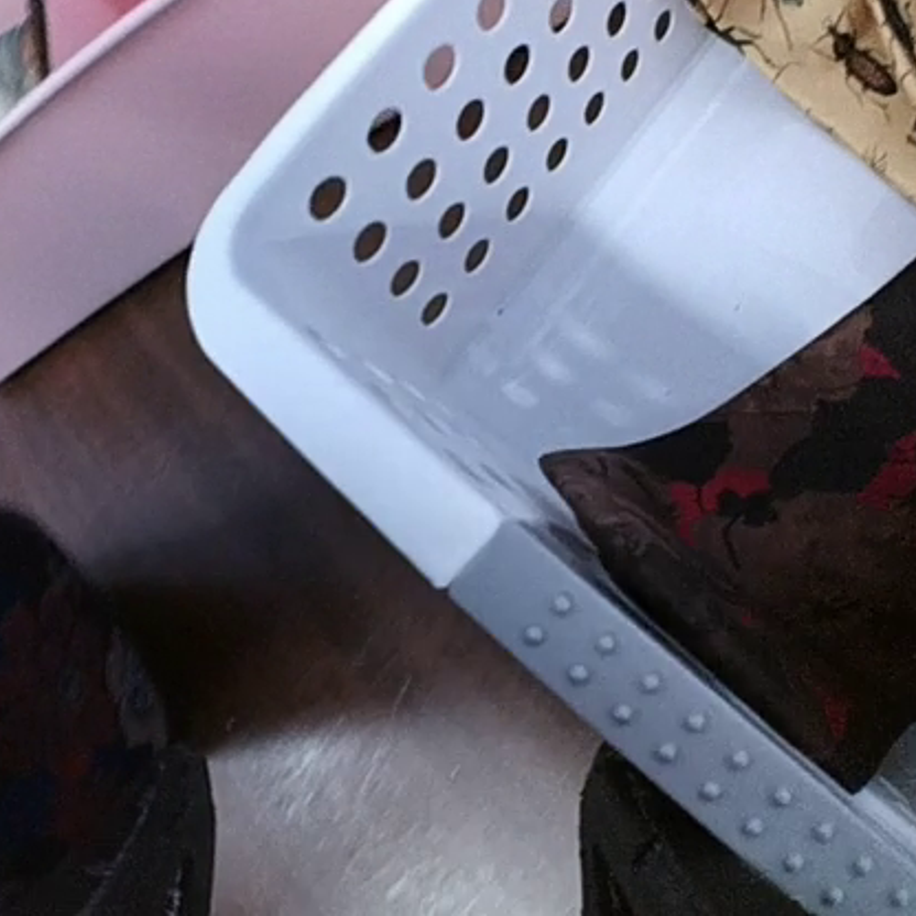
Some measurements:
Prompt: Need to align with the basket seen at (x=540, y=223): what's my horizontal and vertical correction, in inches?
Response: Slide 1.3 inches right and 2.1 inches up.

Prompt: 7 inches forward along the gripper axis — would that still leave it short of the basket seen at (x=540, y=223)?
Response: no

